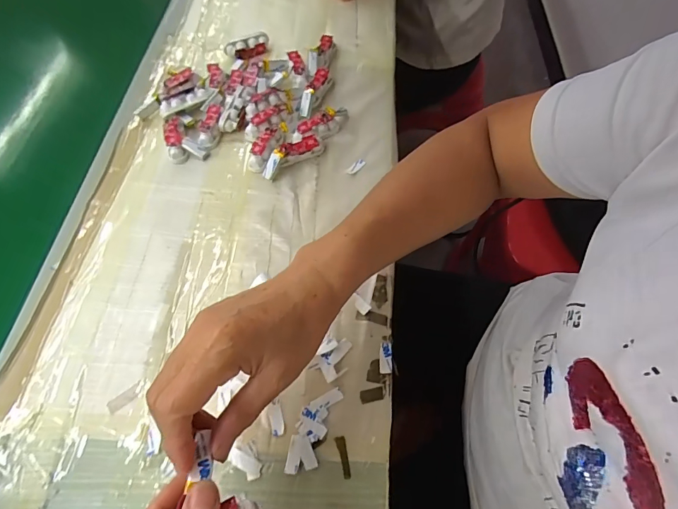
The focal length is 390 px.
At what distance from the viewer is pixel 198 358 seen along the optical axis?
0.726ft

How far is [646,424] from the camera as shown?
202mm

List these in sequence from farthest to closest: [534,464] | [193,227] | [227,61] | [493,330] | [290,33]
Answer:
1. [290,33]
2. [227,61]
3. [493,330]
4. [193,227]
5. [534,464]

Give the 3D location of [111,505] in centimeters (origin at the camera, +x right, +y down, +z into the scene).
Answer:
(-16.8, 18.6, 29.9)

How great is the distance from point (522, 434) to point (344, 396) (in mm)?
165

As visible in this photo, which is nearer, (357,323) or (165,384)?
(165,384)

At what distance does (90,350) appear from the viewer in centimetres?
35.5

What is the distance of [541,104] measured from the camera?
278mm

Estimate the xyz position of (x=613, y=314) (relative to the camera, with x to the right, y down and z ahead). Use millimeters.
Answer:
(172, 37, 240)

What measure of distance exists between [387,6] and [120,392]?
2.047 feet

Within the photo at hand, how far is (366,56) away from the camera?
0.534m

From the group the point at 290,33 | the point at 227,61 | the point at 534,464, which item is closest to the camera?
the point at 534,464

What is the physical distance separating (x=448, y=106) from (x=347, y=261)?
80.0 centimetres

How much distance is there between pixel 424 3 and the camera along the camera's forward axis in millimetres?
771

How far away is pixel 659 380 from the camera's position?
0.665 feet

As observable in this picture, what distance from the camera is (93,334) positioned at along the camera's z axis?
14.27 inches

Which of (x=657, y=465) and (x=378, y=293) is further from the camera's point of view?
(x=378, y=293)

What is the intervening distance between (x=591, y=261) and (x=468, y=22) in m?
0.701

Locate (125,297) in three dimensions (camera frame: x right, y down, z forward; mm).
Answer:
(-201, 40, 380)

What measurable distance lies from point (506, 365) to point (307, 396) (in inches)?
7.79

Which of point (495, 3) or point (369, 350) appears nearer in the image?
point (369, 350)

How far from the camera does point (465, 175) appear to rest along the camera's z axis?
31.2 centimetres

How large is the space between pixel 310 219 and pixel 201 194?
125 millimetres
